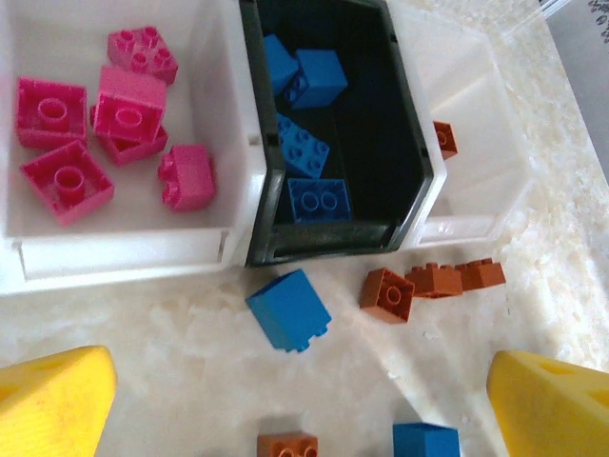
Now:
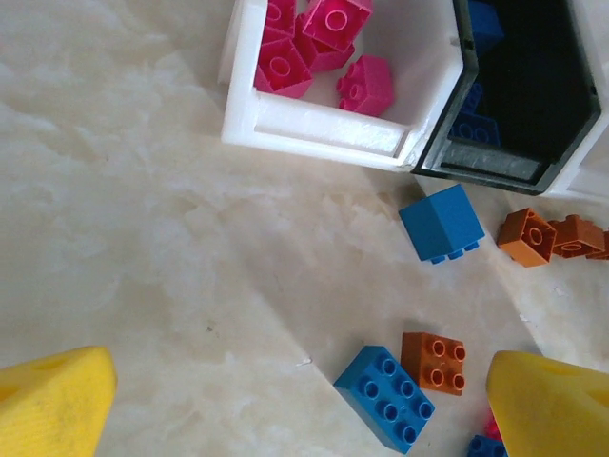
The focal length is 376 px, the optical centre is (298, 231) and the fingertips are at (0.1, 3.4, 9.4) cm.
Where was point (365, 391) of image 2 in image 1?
out of view
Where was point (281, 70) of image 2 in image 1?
[70, 183]
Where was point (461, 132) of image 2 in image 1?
[305, 203]
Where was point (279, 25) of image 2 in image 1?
[63, 126]
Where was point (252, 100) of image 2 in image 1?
[9, 253]
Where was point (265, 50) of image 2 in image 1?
[46, 163]
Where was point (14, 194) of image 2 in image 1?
out of view
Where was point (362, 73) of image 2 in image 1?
[174, 168]
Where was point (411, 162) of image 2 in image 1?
[238, 262]
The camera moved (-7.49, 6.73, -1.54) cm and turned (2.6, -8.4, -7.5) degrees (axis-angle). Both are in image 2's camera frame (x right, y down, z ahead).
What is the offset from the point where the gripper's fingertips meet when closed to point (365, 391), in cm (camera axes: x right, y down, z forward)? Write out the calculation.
In image 1: out of view, so can't triangulate
Estimated depth ≈ 19.3 cm
Right of the camera = (x - centre x) × depth / focal length = (365 - 298) × 19.3 / 376 = 3.4 cm
Down from the camera = (y - centre y) × depth / focal length = (391 - 231) × 19.3 / 376 = 8.2 cm
From the fingertips = (right, down, depth) - fingertips = (3.4, 8.2, 19.3) - (0.1, 3.4, 9.4) = (3.3, 4.8, 9.9) cm
Would closing now pinch that exact spot? no
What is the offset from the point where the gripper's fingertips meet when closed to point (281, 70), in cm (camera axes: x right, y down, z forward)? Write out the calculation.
In image 1: (70, 183)
Lens distortion: small
Without the rotation = (70, 183) rotated by (-2.6, 8.4, 7.5) degrees = (147, 179)
Disparity in x = 147 - 281 = -134 px
Pixels from centre = 147 - 298 = -151 px
Depth = (focal length × move right - pixels from centre × move ahead) / disparity = (376 × (-7.49) - (-151) × (-1.54)) / (-134) = (-2816.24 - 232.54) / (-134) = -3048.78 / (-134) = 22.8 cm
Right of the camera = (x - centre x) × depth / focal length = (281 - 298) × 22.8 / 376 = -1.0 cm
Down from the camera = (y - centre y) × depth / focal length = (70 - 231) × 22.8 / 376 = -9.8 cm
From the fingertips = (right, down, depth) - fingertips = (-1.0, -9.8, 22.8) - (0.1, 3.4, 9.4) = (-1.1, -13.2, 13.4) cm
Would closing now pinch that exact spot? no
